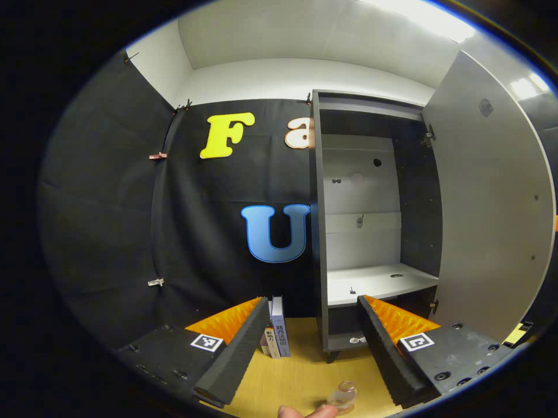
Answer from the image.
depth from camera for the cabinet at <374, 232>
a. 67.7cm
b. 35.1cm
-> a.
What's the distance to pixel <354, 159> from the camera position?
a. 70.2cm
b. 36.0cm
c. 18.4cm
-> a.
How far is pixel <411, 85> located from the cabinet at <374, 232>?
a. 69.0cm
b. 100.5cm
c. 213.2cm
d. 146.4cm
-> d.
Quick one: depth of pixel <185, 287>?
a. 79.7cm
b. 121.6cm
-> a.
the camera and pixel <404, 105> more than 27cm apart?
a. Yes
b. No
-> a.
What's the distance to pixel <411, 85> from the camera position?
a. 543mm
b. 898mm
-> b.
